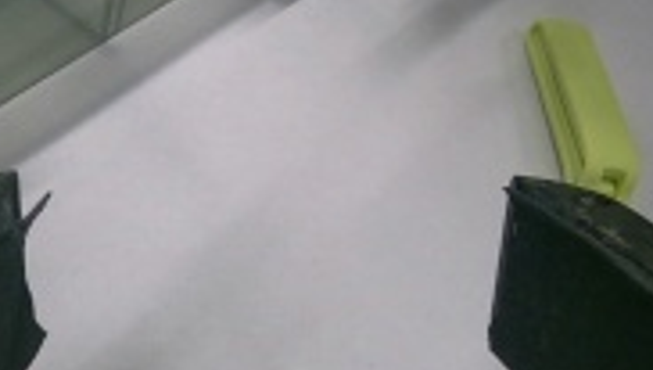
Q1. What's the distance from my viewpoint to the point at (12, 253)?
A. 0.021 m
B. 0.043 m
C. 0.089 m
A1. C

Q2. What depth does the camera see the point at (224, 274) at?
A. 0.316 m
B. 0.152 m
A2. B

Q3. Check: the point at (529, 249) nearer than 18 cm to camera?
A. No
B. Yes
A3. B

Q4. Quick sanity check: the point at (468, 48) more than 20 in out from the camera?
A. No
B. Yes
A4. A

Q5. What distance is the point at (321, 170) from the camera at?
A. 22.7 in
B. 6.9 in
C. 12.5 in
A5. B

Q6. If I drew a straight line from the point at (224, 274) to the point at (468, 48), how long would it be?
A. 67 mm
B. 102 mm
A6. B

